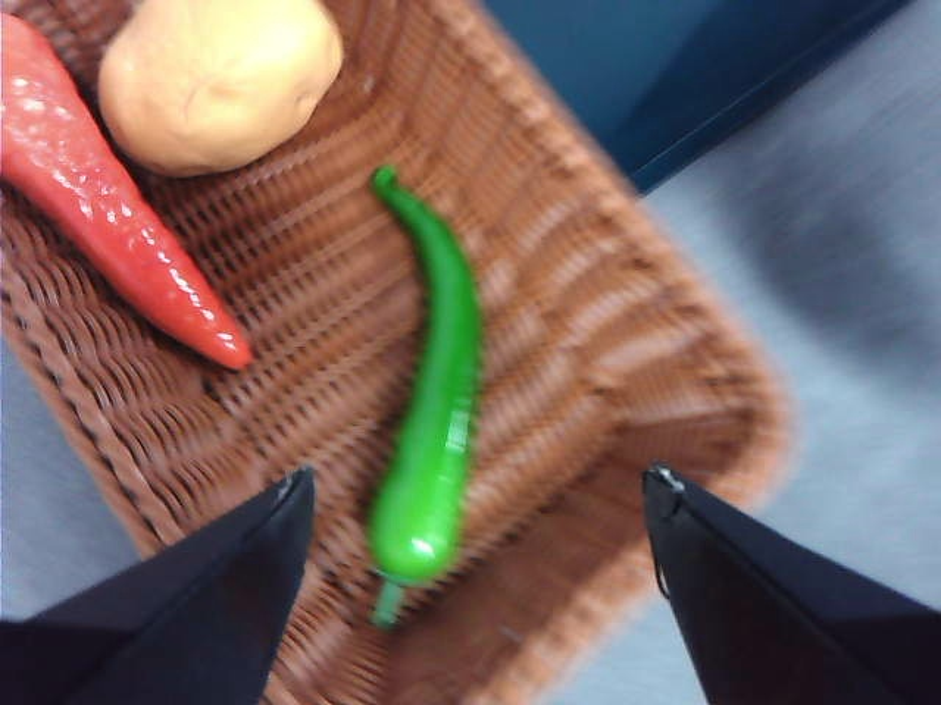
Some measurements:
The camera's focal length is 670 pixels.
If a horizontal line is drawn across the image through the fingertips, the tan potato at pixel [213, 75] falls above it.
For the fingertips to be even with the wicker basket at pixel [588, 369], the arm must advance 141 mm.
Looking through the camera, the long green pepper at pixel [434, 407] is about 241 mm away.
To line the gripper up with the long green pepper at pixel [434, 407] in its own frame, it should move 17 mm to the left and 31 mm down.
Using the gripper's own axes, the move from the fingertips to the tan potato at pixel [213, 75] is 94 mm to the left, 81 mm up and 140 mm forward.
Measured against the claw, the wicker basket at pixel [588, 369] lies right.
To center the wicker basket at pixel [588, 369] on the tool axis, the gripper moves 44 mm to the right and 31 mm down.
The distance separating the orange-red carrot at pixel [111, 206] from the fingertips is 180 mm.
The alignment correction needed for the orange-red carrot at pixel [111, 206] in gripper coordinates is 128 mm to the left and 38 mm up.
